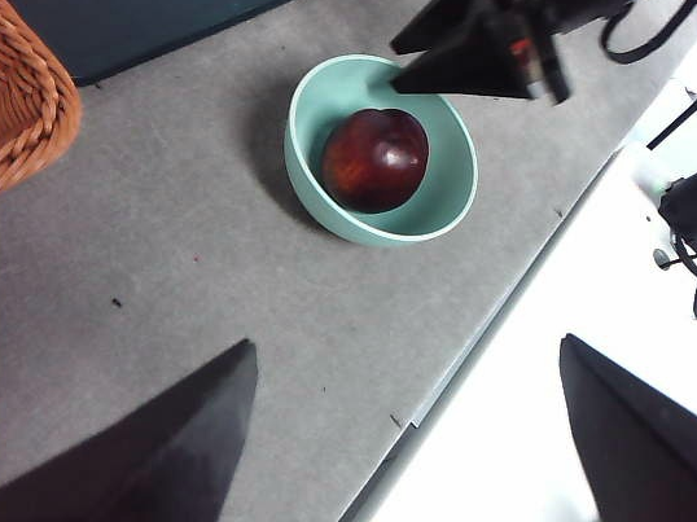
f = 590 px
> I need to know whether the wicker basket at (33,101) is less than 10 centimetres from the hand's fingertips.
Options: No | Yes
No
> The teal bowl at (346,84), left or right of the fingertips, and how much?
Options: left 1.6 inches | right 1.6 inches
left 1.6 inches
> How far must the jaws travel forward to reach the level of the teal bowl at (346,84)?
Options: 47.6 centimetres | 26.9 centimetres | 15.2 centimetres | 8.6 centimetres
26.9 centimetres
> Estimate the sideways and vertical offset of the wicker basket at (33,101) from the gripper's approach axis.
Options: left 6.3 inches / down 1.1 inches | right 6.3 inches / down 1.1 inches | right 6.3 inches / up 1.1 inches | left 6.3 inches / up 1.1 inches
left 6.3 inches / up 1.1 inches
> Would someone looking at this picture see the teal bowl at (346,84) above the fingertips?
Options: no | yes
yes
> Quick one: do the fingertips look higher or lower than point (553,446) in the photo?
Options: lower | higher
higher
